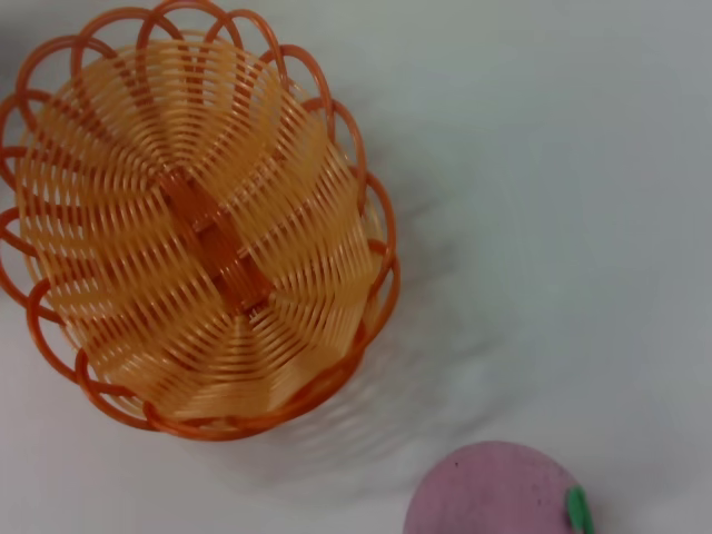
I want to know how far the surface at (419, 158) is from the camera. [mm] 257 mm
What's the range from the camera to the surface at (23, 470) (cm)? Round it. 22 cm
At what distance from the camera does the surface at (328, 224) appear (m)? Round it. 0.23 m
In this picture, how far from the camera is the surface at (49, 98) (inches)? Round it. 10 in
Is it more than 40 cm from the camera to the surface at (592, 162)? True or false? false
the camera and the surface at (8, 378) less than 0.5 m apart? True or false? true
